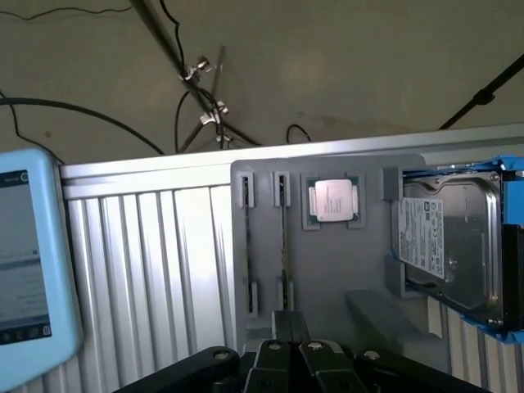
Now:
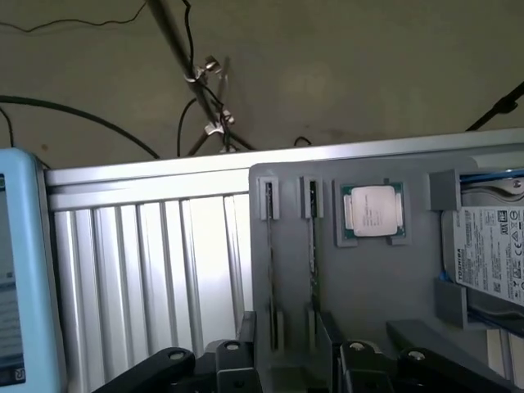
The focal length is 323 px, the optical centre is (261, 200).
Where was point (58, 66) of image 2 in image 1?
[58, 55]
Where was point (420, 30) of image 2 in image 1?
[412, 18]
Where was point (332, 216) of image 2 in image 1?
[299, 204]
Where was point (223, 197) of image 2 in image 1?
[209, 188]
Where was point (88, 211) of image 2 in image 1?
[96, 200]
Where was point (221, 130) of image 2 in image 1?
[215, 120]
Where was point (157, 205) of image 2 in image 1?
[154, 194]
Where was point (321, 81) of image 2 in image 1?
[314, 69]
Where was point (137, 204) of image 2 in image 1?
[136, 194]
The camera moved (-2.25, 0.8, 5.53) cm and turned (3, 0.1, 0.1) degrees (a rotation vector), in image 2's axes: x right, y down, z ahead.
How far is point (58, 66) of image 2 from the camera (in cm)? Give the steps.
Match in image 1: (58, 55)
Lens distortion: small
Without the rotation = (58, 55) rotated by (-3, -0.1, -0.1) degrees = (61, 75)
Parallax in y = 75 - 66 = 9 px, too small to triangulate
Estimated depth ≈ 115.6 cm
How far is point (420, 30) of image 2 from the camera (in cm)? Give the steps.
Match in image 1: (412, 18)
Lens distortion: small
Without the rotation = (412, 18) rotated by (-3, -0.1, -0.1) degrees = (407, 40)
Parallax in x = 407 - 420 = -13 px
Pixels from centre = 407 - 261 = 146 px
Depth = (focal length × move right - pixels from centre × move ahead) / parallax = (323 × (-2.25) - 146 × 5.53) / (-13) = (-726.75 - 807.38) / (-13) = -1534.13 / (-13) = 118.0 cm
